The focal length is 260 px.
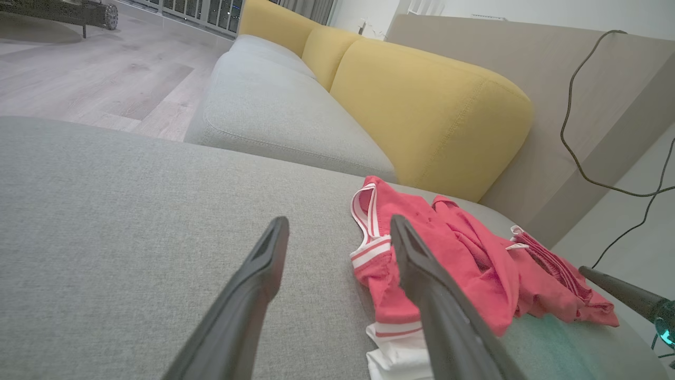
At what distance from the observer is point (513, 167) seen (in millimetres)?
794

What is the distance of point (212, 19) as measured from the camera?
124.00 inches

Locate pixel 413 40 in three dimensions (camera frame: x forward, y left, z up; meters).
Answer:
(1.458, -0.437, 0.922)

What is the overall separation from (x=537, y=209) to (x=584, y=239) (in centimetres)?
24.0

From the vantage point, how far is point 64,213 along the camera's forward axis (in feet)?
0.666

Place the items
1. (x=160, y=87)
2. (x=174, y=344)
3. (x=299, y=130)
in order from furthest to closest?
1. (x=160, y=87)
2. (x=299, y=130)
3. (x=174, y=344)

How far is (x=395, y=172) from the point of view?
2.576 feet

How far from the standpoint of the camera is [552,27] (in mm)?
755

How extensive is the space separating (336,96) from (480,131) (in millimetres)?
970

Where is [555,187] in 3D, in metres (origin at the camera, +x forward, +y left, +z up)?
(0.698, -0.605, 0.038)

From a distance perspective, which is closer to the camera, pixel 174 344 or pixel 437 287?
pixel 437 287

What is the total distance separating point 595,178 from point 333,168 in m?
0.738

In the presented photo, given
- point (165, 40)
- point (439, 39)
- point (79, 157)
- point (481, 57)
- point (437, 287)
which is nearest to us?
point (437, 287)

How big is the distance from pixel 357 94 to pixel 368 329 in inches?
46.28

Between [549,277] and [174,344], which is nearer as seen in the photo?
[174,344]

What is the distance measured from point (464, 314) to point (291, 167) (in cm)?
39.5

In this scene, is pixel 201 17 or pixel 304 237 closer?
pixel 304 237

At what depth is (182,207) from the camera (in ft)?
0.836

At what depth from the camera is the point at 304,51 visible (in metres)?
2.484

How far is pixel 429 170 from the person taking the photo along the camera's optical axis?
75.4 centimetres

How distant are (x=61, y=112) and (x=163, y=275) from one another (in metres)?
1.229

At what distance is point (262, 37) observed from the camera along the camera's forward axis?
245.3 cm

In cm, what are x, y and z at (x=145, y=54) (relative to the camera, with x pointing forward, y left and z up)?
(187.5, 145.2, 111.3)
